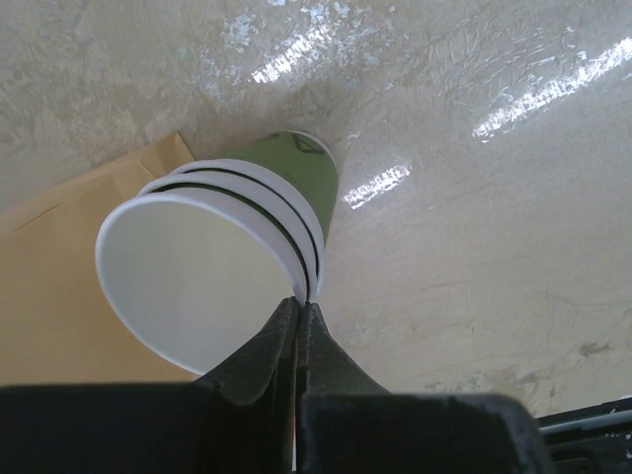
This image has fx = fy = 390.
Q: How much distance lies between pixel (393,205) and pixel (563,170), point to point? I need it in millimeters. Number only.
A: 109
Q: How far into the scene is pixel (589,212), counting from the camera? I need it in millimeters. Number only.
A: 254
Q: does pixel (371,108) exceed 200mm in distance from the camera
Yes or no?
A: Yes.
